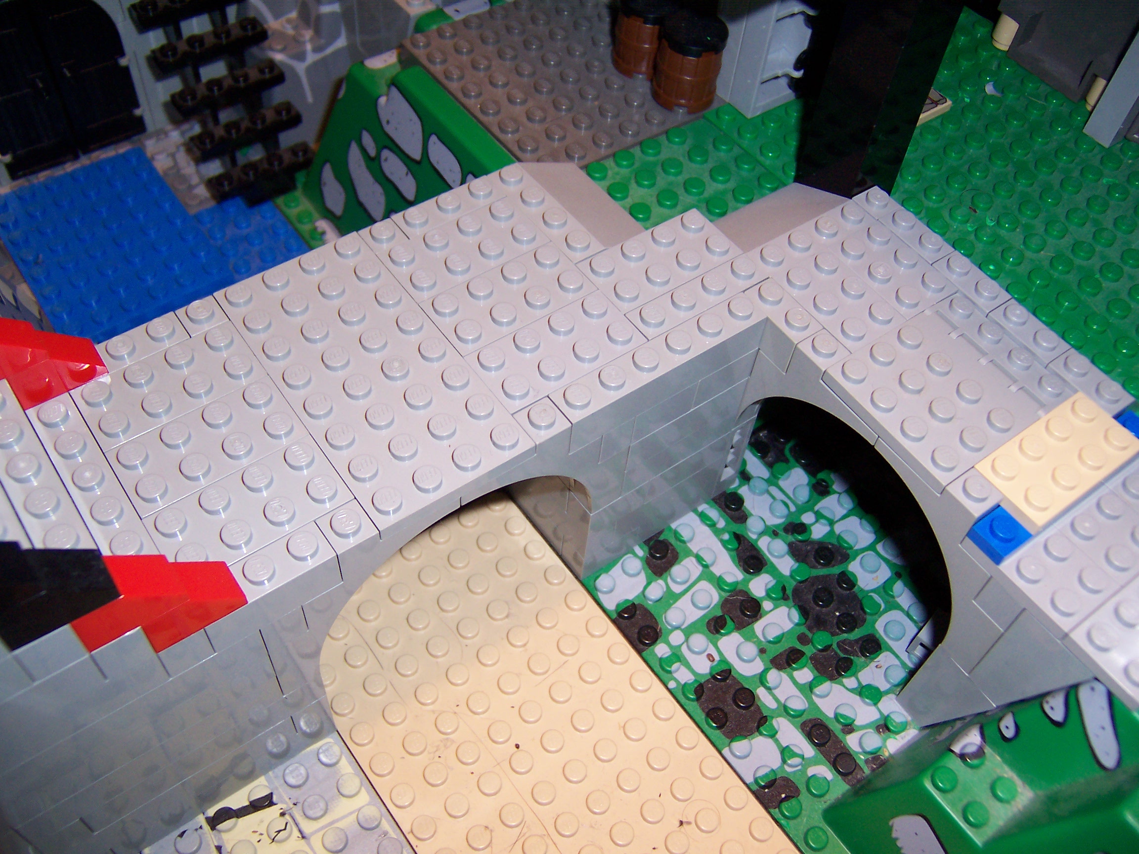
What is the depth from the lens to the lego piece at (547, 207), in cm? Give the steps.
Opposite edges: (497, 171), (591, 252)
Real size parallel to the image plane ~ 2.6 cm
Size in pixels = sqrt((591 - 497)**2 + (252 - 171)**2) = 124 px
Focal length ~ 1080 px
Distance = focal length * real size / size in pixels = 1080 * 2.6 / 124 = 22.6 cm
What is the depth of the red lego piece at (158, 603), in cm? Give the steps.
Opposite edges: (70, 625), (246, 599)
Real size parallel to the image plane ~ 2.6 cm
Size in pixels = sqrt((246 - 70)**2 + (625 - 599)**2) = 178 px
Distance = focal length * real size / size in pixels = 1080 * 2.6 / 178 = 15.8 cm
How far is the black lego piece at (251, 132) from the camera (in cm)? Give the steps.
Opposite edges: (188, 151), (298, 112)
Real size parallel to the image plane ~ 3.3 cm
Size in pixels = sqrt((298 - 188)**2 + (151 - 112)**2) = 117 px
Distance = focal length * real size / size in pixels = 1080 * 3.3 / 117 = 30.5 cm
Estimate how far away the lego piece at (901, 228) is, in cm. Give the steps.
Opposite edges: (864, 192), (942, 255)
Real size parallel to the image plane ~ 2.2 cm
Size in pixels = sqrt((942 - 864)**2 + (255 - 192)**2) = 100 px
Distance = focal length * real size / size in pixels = 1080 * 2.2 / 100 = 23.8 cm
